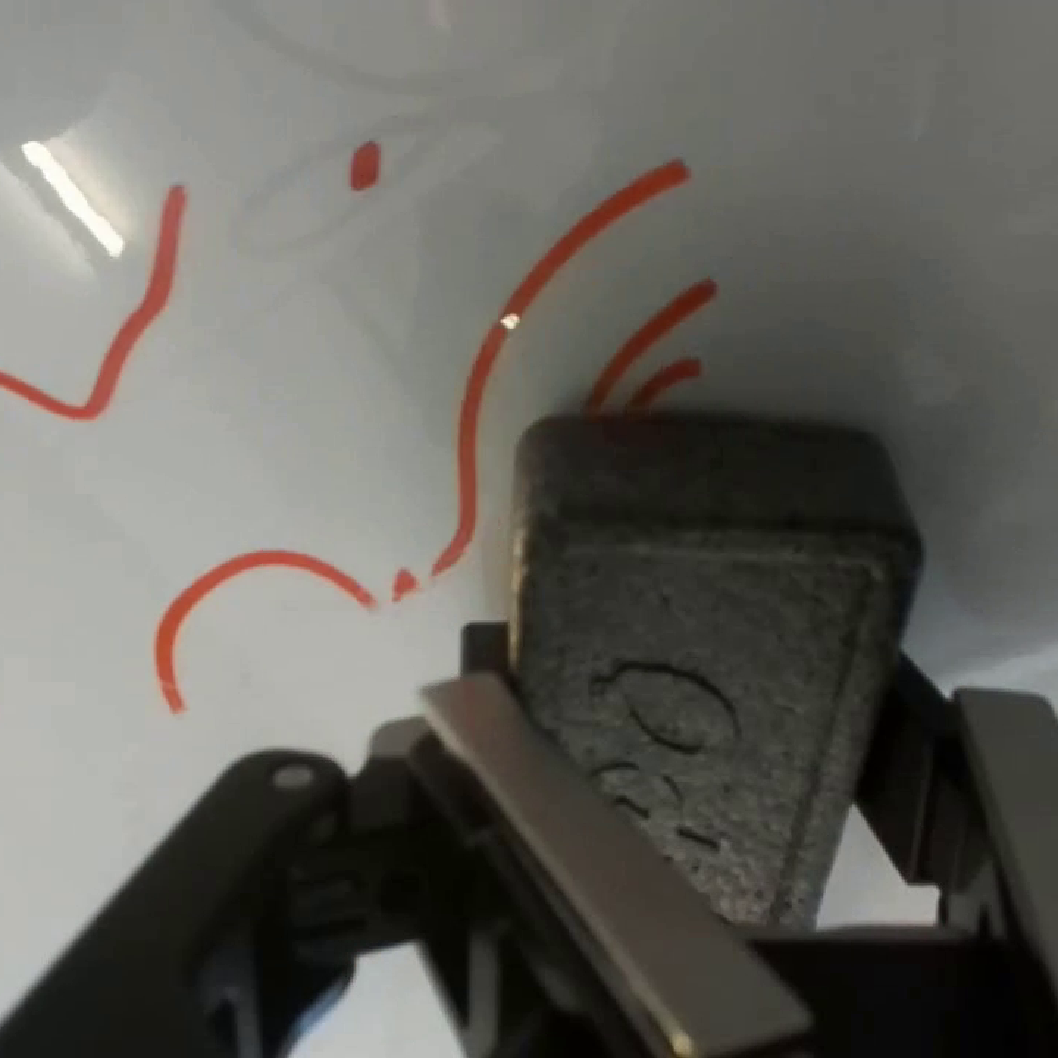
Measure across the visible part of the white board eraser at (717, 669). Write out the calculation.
Real span ≈ 4.9 cm
Edge pixels: (511, 661), (893, 676)
Span in pixels = √((893 − 511)² + (676 − 661)²) = 382 px
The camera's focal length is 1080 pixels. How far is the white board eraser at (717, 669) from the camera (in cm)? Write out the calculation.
Depth = focal length × real span / span in pixels = 1080 × 4.9 / 382 = 13.9 cm
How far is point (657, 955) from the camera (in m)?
0.079
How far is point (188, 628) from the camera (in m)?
0.189
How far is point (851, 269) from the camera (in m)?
0.142
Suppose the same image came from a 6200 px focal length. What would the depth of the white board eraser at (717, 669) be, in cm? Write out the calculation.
Depth = focal length × real span / span in pixels = 6200 × 4.9 / 382 = 79.5 cm
